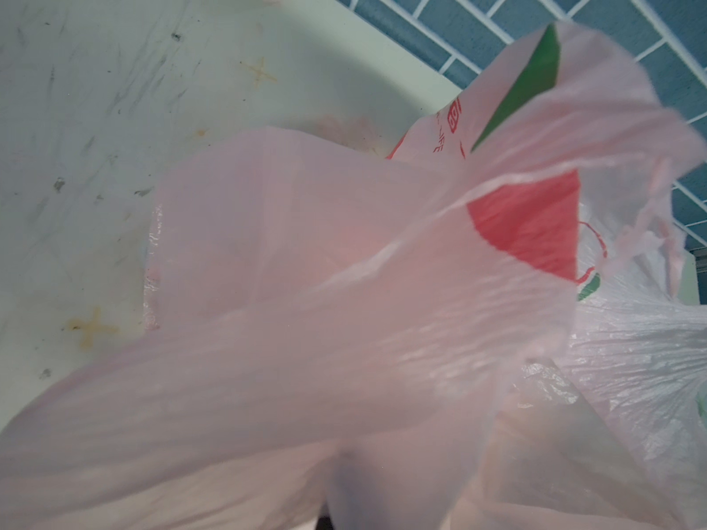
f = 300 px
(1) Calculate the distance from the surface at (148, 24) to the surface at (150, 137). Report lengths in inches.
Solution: 3.2 inches
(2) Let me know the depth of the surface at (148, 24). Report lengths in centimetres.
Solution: 22.5 centimetres
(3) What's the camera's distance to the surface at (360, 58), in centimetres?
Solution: 30.5 centimetres
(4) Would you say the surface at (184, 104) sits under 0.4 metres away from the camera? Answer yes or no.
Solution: yes
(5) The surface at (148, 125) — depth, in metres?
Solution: 0.210 metres
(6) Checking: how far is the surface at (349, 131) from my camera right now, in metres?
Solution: 0.282 metres
